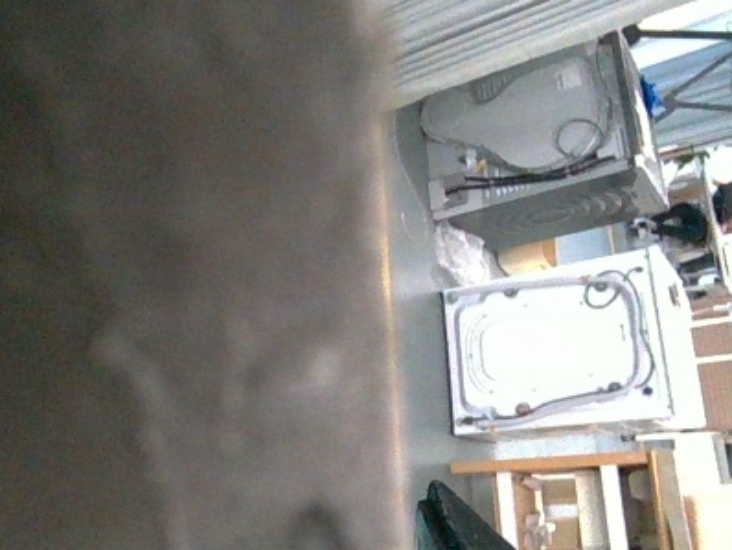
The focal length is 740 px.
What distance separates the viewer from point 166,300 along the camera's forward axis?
0.171 ft

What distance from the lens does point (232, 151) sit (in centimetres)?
5.3

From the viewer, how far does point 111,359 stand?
5.1cm

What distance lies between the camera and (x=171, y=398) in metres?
0.053

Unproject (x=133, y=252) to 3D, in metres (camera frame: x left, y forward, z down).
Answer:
(0.016, 0.051, -0.002)

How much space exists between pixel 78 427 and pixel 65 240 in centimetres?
1.3

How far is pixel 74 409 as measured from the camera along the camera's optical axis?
5.0 centimetres

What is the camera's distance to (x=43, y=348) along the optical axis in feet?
0.161

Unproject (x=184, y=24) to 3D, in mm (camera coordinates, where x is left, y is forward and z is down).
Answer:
(13, 51, -17)

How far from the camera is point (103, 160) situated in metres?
0.050

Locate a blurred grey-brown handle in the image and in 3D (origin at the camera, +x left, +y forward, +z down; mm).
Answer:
(43, 317), at (22, 49, 3)

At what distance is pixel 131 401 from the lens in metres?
0.051
